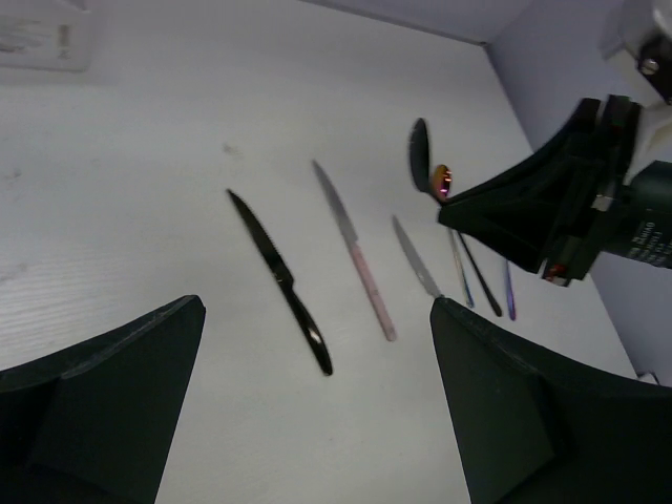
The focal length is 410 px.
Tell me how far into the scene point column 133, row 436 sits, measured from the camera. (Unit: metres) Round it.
About 0.10 metres.
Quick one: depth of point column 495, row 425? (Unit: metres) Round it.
About 0.09 metres.
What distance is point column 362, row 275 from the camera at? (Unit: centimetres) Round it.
About 47 centimetres.
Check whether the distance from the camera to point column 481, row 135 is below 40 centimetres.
No.
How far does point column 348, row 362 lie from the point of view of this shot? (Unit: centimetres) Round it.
About 43 centimetres.
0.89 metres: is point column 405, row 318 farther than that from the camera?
No.
